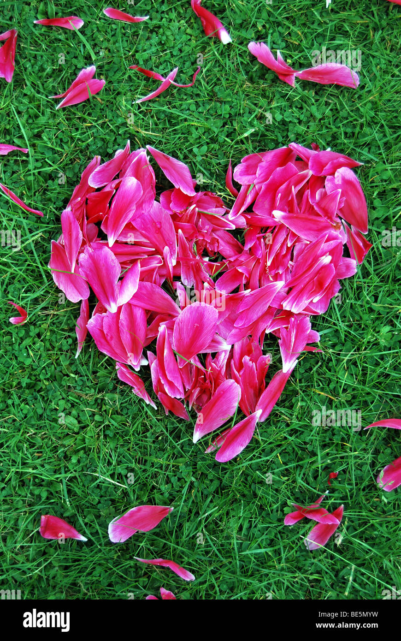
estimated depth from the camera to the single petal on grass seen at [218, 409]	55.5 centimetres.
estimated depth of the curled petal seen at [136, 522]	56.6 centimetres.
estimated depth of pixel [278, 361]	58.5 centimetres.
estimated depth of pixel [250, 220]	57.4 centimetres.
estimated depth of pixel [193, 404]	57.1 centimetres.
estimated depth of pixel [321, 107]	59.8 centimetres.
